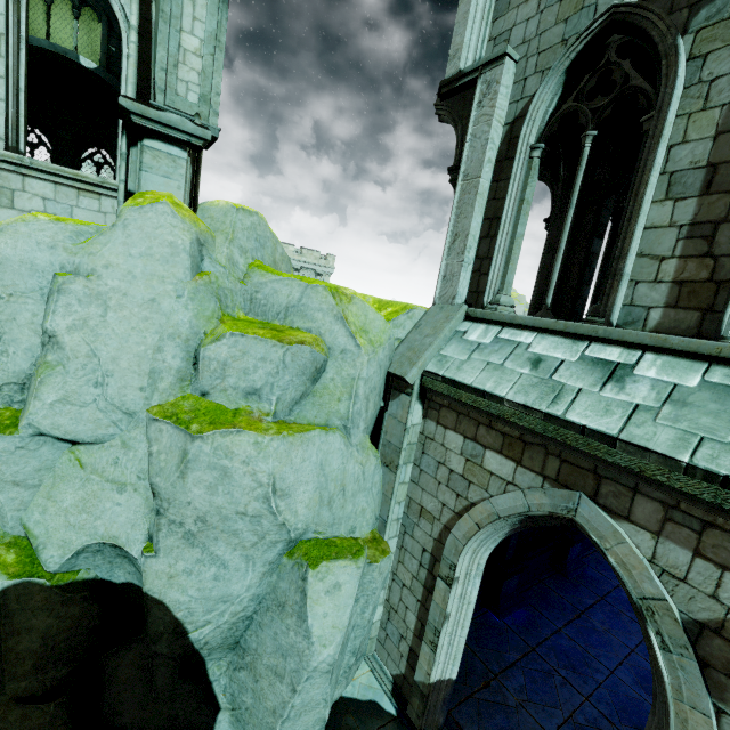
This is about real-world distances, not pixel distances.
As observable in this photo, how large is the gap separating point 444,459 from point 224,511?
3.65 meters

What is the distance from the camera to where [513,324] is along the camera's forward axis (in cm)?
601

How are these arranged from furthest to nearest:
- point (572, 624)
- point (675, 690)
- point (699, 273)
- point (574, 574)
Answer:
point (574, 574)
point (572, 624)
point (699, 273)
point (675, 690)

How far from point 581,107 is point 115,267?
23.7 feet

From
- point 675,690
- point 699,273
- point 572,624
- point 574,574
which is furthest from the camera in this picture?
point 574,574

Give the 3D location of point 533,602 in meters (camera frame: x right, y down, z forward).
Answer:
(4.60, 6.51, 9.98)

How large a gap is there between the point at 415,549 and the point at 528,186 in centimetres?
677

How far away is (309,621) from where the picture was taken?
4.64 meters

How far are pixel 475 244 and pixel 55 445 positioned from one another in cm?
746

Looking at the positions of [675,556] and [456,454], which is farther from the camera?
[456,454]

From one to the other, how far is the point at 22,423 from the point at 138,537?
7.01ft

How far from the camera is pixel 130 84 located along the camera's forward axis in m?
5.34

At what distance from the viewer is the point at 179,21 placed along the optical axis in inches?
215

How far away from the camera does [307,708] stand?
5059mm

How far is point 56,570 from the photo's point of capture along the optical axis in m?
5.05

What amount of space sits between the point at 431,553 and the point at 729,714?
3.84m

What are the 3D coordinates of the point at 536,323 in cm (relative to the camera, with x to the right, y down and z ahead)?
(266, -65, 566)

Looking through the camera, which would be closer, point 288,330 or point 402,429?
point 288,330

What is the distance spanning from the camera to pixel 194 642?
5109 mm

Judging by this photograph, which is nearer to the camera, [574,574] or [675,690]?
[675,690]

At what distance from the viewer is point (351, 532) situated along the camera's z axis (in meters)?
6.00

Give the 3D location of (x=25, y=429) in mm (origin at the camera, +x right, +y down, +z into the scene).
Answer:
(-4481, 851, 4820)

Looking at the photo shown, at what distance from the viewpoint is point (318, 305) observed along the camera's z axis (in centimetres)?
583
